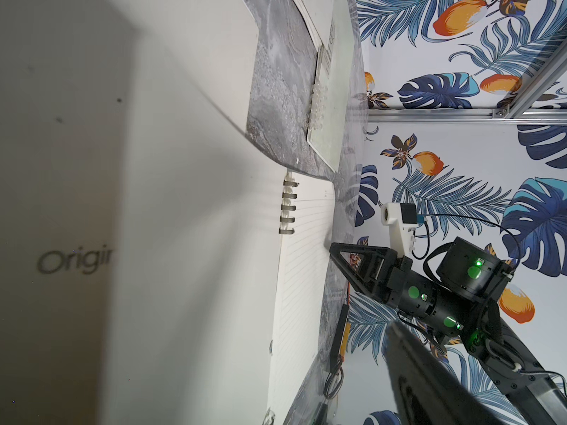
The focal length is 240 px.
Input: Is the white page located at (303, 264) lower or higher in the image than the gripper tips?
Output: The white page located at (303, 264) is higher in the image.
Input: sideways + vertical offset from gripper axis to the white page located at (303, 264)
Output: You'd move 0.4 cm to the left and 10.3 cm down.
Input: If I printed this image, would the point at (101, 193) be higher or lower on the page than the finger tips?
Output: In the image, the point at (101, 193) appears higher than the finger tips.
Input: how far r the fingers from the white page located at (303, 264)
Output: My estimate: 18.9 cm.
